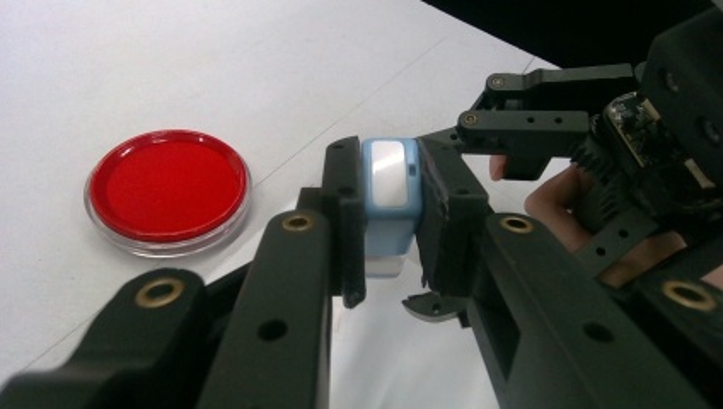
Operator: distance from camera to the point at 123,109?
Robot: 23.6 centimetres
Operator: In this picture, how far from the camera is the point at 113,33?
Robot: 28.0 centimetres
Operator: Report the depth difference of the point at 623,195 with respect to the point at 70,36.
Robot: -13.2 centimetres
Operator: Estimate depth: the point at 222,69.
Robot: 28.5 centimetres
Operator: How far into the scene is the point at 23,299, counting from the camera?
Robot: 15.8 centimetres
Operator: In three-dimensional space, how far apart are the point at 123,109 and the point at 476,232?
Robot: 24.4 centimetres
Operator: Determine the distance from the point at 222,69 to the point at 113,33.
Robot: 8.6 centimetres
